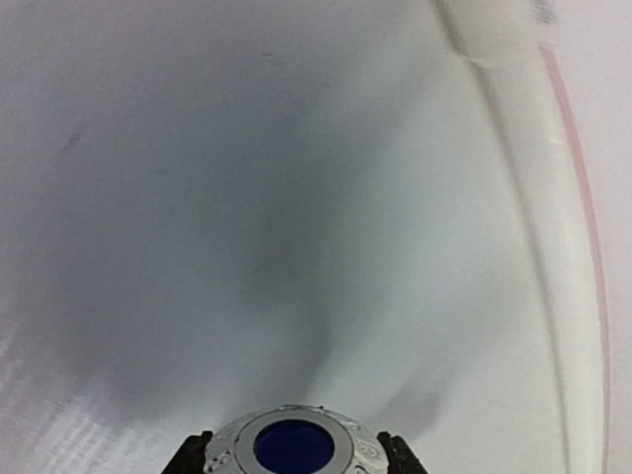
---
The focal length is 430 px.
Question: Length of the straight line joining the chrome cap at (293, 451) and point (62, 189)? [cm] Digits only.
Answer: 9.4

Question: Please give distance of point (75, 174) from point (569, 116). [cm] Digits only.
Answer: 22.0

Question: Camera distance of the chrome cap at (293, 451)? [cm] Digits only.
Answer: 7.7

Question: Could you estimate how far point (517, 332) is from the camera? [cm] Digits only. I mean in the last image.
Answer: 19.0

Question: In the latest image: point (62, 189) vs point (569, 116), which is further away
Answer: point (569, 116)

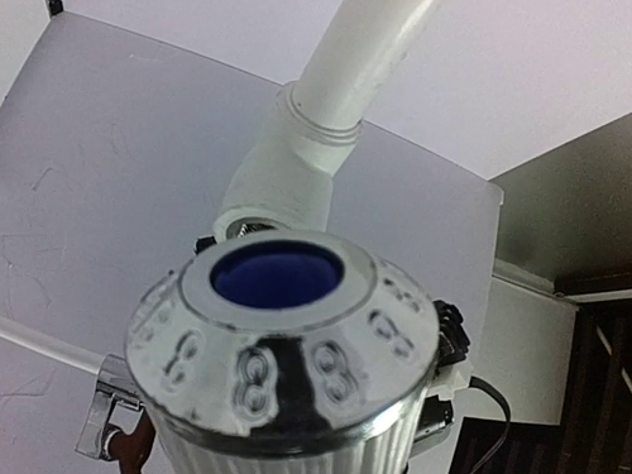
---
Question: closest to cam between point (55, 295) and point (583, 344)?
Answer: point (55, 295)

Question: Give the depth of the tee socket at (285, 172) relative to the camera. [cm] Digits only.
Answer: 14.0

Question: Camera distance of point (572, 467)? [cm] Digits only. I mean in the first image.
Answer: 25.3

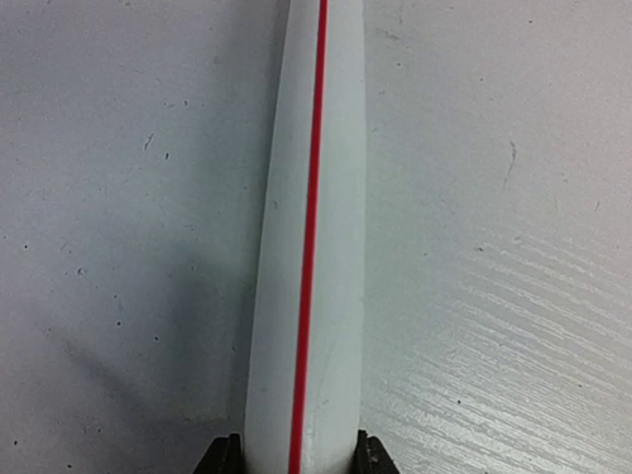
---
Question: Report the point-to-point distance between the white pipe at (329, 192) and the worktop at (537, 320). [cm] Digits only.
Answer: 6.8

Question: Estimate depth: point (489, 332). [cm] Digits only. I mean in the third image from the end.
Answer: 18.3

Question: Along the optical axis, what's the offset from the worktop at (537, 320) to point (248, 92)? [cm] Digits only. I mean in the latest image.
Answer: 3.1

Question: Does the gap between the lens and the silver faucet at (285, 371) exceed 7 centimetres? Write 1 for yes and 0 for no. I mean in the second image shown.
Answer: 0

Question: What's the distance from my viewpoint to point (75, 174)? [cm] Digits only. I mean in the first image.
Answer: 10.9

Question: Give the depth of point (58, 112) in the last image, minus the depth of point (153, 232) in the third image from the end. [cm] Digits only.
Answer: 2.1

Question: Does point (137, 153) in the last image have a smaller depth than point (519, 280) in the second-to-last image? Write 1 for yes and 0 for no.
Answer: 1

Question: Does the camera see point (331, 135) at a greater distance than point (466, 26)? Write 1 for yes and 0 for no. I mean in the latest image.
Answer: 0

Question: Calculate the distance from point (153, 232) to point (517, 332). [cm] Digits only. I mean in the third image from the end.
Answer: 16.9

